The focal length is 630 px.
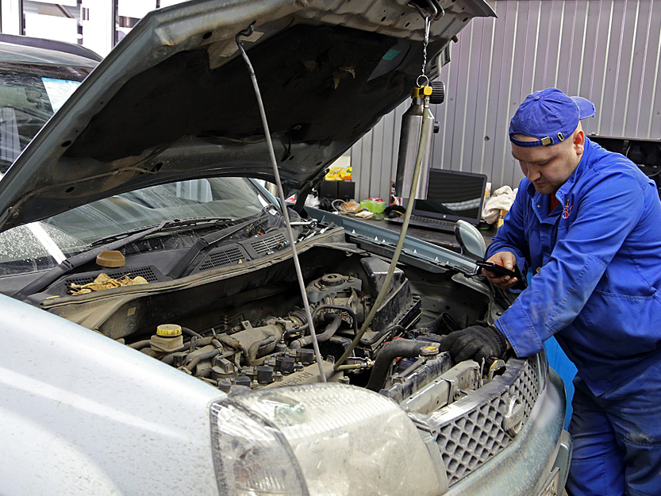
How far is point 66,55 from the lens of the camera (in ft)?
8.67

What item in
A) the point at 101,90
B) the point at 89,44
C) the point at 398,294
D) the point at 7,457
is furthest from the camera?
the point at 89,44

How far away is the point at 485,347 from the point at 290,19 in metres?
1.06

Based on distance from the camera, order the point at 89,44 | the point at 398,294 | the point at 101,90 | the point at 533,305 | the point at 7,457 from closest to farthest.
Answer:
the point at 7,457 < the point at 101,90 < the point at 533,305 < the point at 398,294 < the point at 89,44

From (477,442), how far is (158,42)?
114 centimetres

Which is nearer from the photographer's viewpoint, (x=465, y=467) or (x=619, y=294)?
(x=465, y=467)

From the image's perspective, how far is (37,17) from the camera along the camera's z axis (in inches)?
263

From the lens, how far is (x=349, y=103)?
225cm

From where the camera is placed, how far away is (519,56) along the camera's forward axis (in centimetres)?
533

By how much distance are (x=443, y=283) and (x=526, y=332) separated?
2.84 ft

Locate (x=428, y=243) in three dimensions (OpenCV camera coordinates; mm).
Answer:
(452, -22, 2883)

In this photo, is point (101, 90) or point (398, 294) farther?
point (398, 294)

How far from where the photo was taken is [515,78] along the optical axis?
17.6ft

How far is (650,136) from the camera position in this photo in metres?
4.93

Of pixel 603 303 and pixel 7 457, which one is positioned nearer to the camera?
pixel 7 457

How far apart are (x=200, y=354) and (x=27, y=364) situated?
62 cm

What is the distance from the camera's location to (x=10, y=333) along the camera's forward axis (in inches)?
49.9

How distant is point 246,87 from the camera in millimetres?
1886

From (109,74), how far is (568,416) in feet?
8.30

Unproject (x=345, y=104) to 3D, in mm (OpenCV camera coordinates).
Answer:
(55, -516, 2246)

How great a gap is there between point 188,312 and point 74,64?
1199mm

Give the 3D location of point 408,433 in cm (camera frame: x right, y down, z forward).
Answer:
(16, 37, 126)

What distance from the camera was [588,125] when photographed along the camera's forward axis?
514cm
